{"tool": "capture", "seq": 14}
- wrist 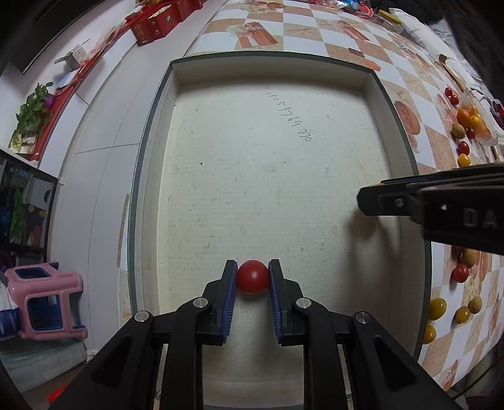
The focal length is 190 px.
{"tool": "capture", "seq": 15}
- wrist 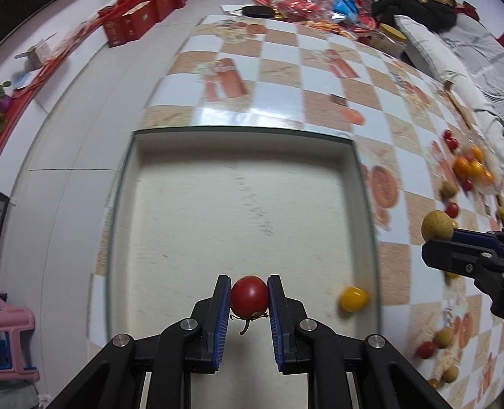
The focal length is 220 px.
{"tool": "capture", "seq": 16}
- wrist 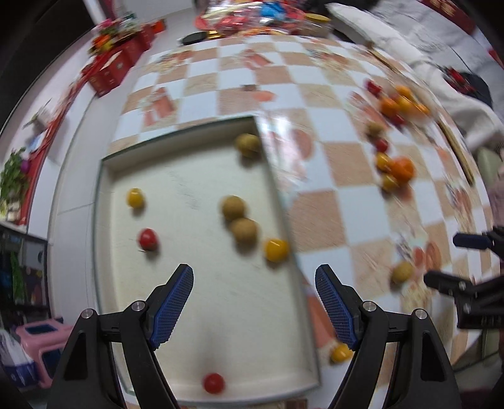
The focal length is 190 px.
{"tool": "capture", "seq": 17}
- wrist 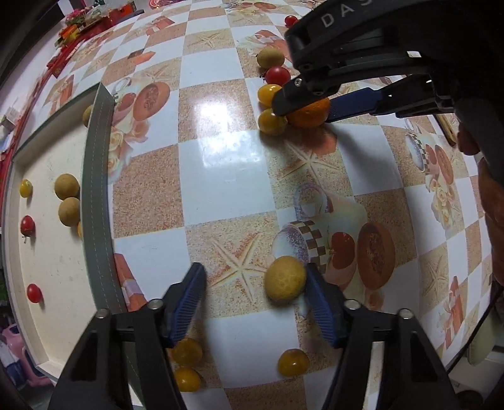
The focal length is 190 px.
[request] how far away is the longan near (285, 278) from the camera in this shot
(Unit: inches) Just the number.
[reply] 4.0
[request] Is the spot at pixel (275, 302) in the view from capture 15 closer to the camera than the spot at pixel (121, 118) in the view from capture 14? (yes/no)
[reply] Yes
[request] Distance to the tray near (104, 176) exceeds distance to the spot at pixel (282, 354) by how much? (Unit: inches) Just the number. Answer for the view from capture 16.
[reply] 1.5
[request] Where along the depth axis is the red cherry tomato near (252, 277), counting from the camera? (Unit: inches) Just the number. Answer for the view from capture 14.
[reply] 4.3
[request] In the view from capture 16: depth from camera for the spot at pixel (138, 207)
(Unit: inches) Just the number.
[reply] 8.0
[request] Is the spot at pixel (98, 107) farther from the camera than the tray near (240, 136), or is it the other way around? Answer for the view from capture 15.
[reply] spot at pixel (98, 107)
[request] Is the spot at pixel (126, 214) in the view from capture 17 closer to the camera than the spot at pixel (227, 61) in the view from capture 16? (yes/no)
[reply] Yes
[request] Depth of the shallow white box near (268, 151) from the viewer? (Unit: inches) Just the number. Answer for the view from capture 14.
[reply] 5.7
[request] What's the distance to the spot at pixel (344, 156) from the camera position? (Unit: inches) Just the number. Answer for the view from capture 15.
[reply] 8.4
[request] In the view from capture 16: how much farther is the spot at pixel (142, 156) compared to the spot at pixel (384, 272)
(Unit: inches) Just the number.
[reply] 1.3
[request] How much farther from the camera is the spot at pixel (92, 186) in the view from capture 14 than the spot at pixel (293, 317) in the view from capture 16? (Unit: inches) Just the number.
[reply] 23.8
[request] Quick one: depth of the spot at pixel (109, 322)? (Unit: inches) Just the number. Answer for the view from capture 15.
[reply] 4.7
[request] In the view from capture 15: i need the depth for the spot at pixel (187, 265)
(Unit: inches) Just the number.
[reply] 6.7
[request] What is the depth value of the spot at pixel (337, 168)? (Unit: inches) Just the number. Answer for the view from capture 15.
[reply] 8.7
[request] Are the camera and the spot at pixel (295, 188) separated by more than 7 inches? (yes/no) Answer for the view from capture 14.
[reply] No
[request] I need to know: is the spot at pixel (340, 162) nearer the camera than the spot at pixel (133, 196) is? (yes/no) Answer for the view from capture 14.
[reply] No
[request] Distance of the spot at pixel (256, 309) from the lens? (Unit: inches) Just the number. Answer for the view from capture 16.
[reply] 6.7
